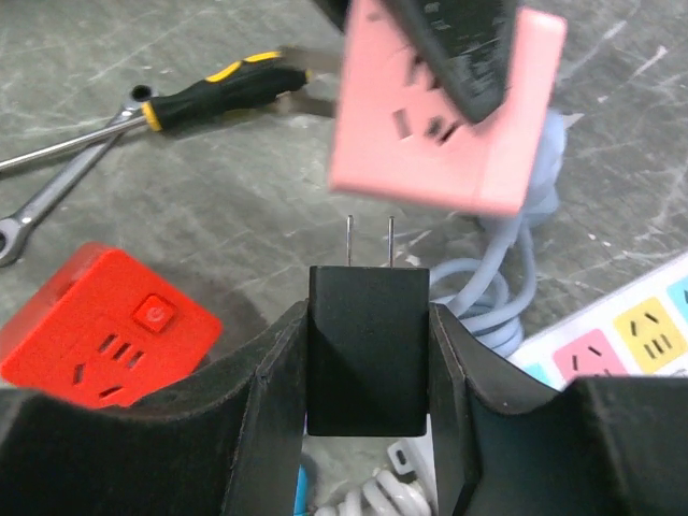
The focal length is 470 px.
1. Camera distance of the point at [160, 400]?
roughly 7.7cm
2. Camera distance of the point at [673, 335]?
roughly 23.8cm
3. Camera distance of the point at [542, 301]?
roughly 27.4cm
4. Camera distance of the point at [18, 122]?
roughly 30.1cm
